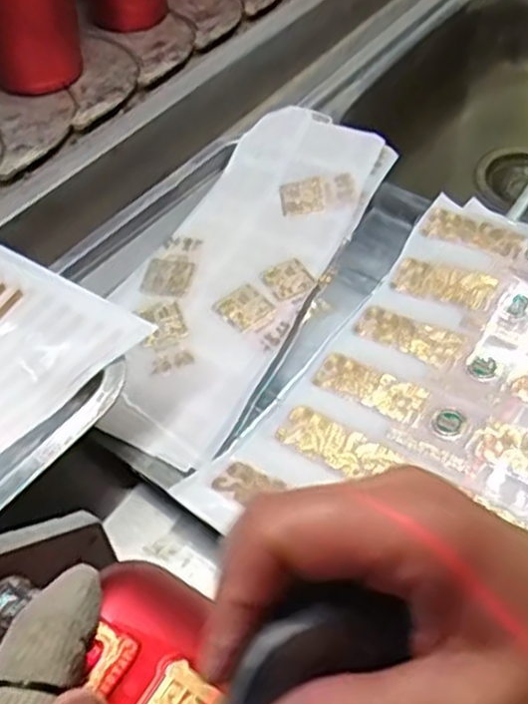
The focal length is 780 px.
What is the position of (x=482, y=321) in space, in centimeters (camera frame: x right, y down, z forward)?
(14.1, -2.0, 49.6)

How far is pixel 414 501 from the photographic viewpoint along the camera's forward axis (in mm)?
212

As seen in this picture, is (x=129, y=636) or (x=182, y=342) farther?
(x=182, y=342)

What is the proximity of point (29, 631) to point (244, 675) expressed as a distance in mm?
69

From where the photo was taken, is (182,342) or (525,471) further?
(182,342)

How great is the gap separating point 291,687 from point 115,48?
63.0 cm

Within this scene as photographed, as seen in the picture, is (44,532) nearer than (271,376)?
Yes

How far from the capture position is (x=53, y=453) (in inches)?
15.46

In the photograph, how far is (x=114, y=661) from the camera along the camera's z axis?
0.819 feet

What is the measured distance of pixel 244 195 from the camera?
59.4 cm

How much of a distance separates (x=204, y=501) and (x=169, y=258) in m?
0.204

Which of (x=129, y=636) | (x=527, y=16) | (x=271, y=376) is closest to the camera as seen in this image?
(x=129, y=636)

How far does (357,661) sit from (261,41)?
60.5cm

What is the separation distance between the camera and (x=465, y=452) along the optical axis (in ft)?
1.456

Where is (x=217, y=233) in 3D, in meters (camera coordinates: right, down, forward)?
(-0.034, -0.087, 0.571)

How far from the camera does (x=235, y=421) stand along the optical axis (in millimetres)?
472

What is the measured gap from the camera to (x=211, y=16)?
0.732 meters

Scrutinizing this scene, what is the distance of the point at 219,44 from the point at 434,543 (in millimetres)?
615

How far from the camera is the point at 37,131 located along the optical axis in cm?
62.3

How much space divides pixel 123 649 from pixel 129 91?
1.687 ft

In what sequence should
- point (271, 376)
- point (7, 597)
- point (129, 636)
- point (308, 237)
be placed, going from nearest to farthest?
point (129, 636), point (7, 597), point (271, 376), point (308, 237)

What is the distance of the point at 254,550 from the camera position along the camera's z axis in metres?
0.206

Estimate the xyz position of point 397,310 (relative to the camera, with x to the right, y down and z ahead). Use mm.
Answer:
(90, -28, 518)
